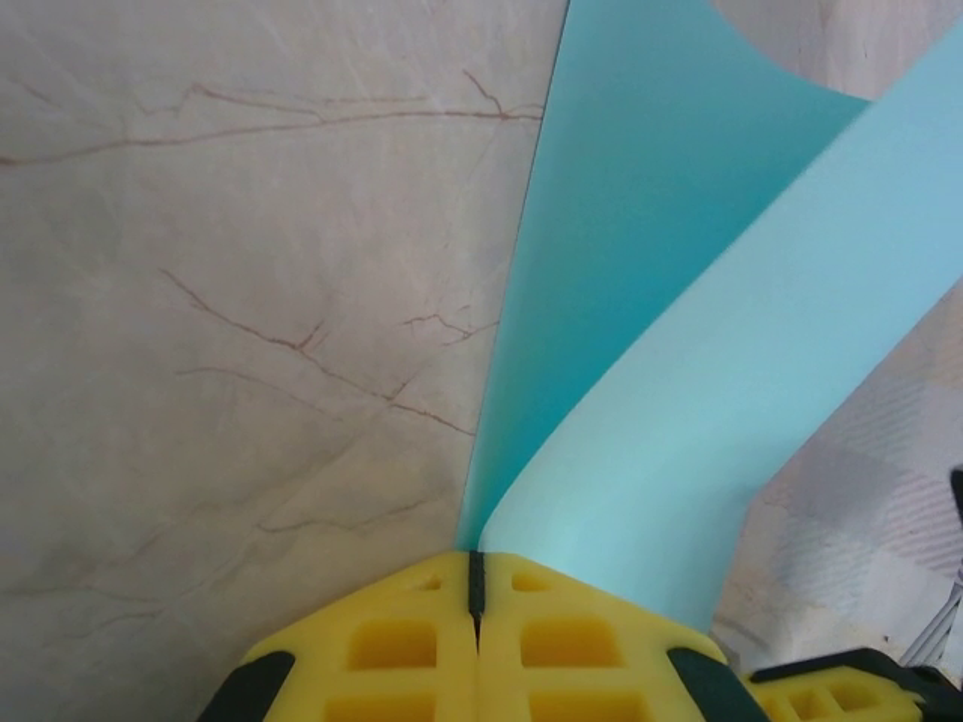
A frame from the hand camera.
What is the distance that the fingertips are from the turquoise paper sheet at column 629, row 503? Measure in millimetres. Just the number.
38

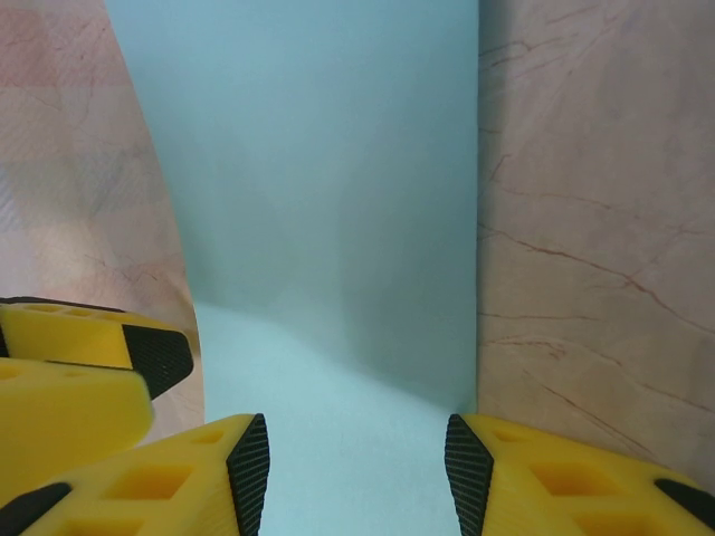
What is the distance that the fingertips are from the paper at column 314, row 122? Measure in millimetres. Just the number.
66

